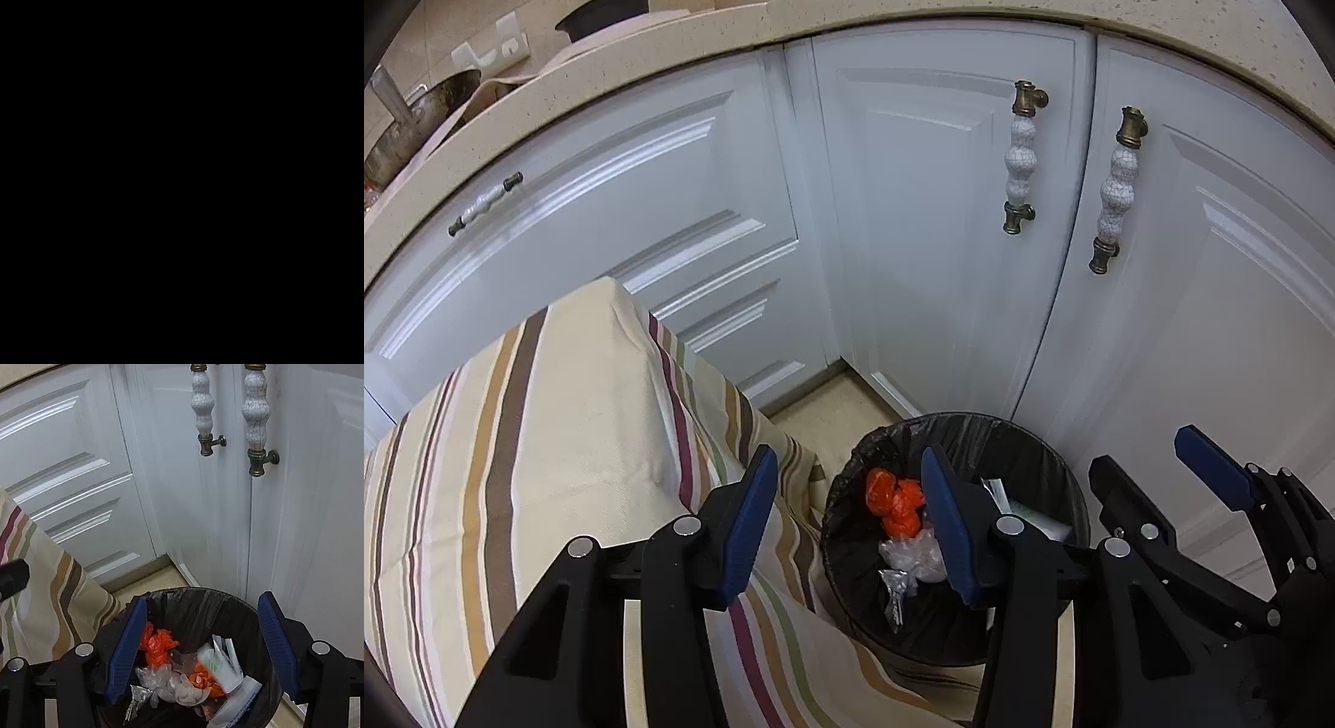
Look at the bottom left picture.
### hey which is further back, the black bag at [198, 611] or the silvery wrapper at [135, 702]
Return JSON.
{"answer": "black bag"}

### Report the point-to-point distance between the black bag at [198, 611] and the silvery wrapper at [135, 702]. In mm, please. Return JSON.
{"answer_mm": 176}

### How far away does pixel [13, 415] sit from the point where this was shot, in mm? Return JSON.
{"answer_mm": 383}

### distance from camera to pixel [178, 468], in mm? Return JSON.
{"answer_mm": 415}

